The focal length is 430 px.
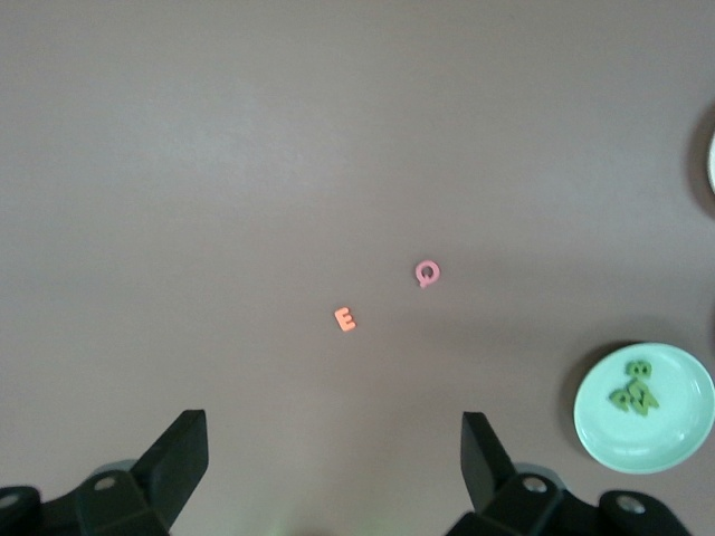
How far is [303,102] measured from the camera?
0.585 metres

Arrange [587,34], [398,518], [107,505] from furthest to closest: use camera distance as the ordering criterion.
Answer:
[398,518], [587,34], [107,505]

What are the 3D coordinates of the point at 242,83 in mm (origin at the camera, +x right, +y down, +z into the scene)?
(-160, -257, 583)

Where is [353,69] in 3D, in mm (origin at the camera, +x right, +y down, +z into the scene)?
(-10, -271, 576)

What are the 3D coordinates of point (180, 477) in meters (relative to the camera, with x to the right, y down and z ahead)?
(-0.054, 0.061, 0.129)

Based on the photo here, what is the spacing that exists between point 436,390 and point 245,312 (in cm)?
30.7

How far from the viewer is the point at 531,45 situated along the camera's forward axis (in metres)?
0.563

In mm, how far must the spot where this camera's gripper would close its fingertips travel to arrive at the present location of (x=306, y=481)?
589

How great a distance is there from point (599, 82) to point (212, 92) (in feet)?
1.698

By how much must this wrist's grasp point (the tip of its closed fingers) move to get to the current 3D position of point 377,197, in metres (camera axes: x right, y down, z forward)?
(0.033, -0.168, 0.439)

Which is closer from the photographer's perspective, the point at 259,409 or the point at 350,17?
the point at 350,17

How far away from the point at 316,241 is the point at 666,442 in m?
0.600

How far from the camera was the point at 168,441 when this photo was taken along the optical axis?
125mm

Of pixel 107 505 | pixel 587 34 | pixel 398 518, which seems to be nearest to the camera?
pixel 107 505

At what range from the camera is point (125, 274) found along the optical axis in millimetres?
634

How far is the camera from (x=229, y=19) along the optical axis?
0.570 metres

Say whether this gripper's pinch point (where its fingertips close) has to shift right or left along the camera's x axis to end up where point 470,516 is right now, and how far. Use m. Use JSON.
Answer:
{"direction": "right", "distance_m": 0.032}

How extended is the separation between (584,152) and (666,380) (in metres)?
0.353

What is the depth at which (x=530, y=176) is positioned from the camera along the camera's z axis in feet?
1.942

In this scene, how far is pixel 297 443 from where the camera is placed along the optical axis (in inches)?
26.46

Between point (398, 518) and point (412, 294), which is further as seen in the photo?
point (398, 518)

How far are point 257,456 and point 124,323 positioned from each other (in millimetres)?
289

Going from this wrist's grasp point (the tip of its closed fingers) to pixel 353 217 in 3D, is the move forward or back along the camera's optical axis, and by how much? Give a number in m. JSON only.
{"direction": "forward", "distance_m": 0.445}

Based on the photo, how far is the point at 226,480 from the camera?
68.8 cm

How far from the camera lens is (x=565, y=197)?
59.5cm

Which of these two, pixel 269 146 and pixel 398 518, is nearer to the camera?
pixel 269 146
